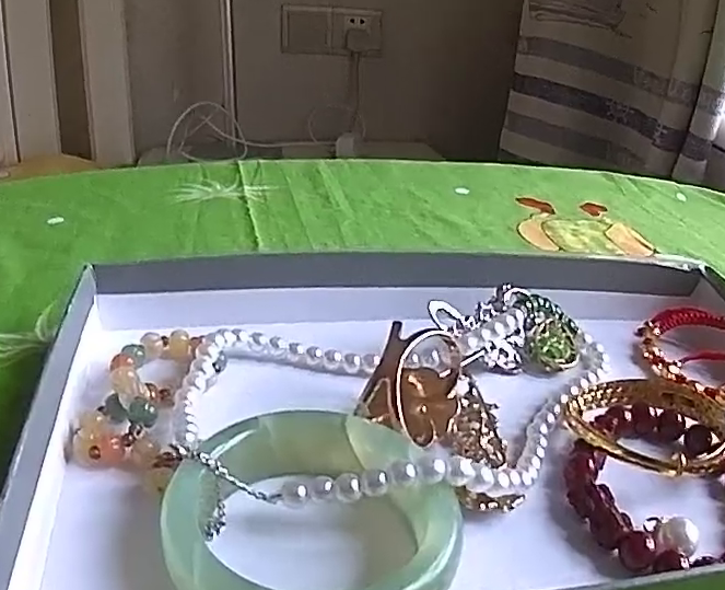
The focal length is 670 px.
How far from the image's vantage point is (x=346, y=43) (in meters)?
1.144

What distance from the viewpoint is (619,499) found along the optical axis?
0.202m

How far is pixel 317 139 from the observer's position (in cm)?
119.0

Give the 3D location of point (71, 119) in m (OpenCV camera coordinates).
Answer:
(-0.484, -0.323, 1.072)

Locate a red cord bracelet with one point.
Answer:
(704, 355)

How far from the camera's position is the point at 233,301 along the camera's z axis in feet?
0.897

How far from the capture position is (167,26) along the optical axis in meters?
1.062

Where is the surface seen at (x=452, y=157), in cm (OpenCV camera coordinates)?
(17.6, -26.6, 127.5)

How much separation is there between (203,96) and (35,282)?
885 millimetres

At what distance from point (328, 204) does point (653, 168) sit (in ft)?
1.710

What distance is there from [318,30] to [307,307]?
968 millimetres

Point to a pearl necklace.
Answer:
(294,349)

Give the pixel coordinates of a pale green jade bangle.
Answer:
(313, 530)

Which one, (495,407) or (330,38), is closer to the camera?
(495,407)

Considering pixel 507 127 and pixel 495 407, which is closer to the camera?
pixel 495 407

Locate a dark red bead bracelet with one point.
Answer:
(666, 497)

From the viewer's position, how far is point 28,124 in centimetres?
104.8

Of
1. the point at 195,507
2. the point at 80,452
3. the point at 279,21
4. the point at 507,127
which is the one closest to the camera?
the point at 195,507

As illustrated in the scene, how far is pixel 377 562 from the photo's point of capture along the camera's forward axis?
0.171 m

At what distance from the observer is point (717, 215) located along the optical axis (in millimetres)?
529

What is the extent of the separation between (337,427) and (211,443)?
1.45 inches

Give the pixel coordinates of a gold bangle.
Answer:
[650,426]
